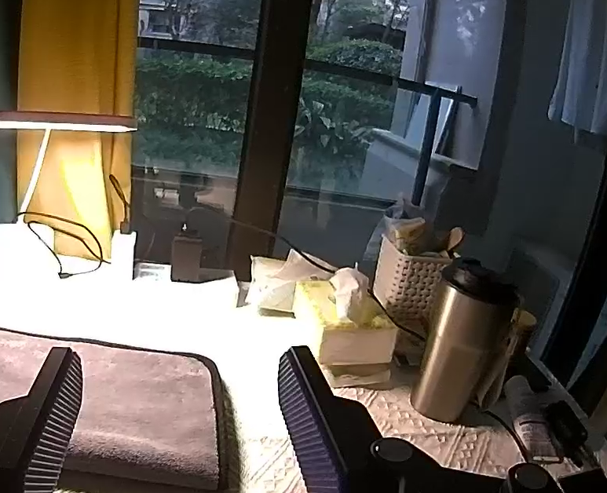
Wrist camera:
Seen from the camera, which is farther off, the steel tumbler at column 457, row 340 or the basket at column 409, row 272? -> Depth comparison of the steel tumbler at column 457, row 340 and the basket at column 409, row 272: the farther is the basket.
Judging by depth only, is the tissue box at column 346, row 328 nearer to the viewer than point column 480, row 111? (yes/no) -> Yes.
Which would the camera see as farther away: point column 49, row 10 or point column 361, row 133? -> Between point column 49, row 10 and point column 361, row 133, the greater distance from the camera belongs to point column 361, row 133.
